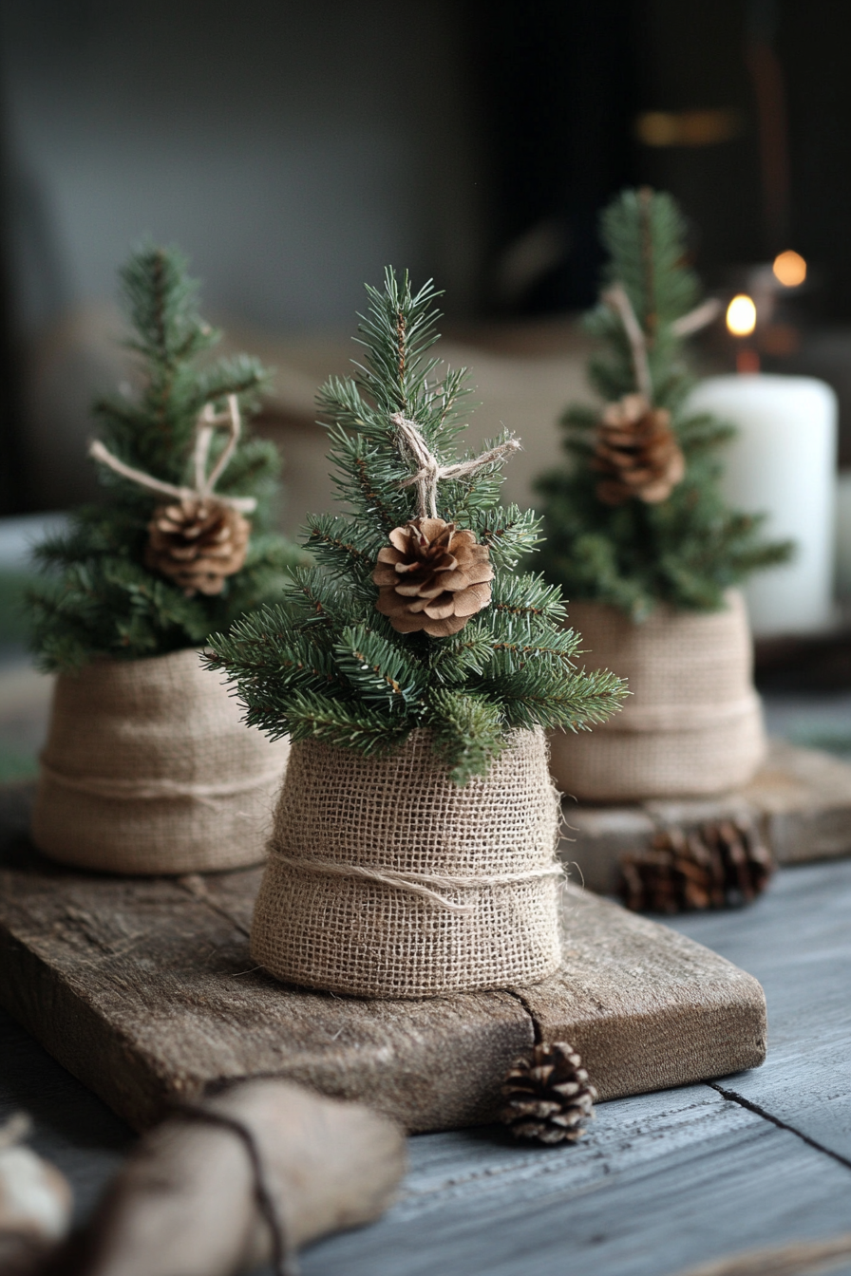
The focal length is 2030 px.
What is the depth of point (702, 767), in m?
0.85
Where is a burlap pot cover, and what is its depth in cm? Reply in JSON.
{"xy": [409, 872], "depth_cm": 64.6}
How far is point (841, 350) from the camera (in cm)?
129.2
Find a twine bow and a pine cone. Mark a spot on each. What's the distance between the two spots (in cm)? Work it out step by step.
Twine bow: pixel (198, 460), depth ≈ 76.0 cm
Pine cone: pixel (698, 869), depth ≈ 80.5 cm
Gap in the image plane ≈ 25.0 cm
Depth gap = 80.5 - 76.0 = 4.5 cm
Straight-line distance = sqrt(gap in the image plane^2 + depth gap^2) = sqrt(25.0^2 + 4.5^2) = 25.4 cm
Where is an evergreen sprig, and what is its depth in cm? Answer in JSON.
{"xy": [337, 599], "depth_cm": 66.6}
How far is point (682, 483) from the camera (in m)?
0.85
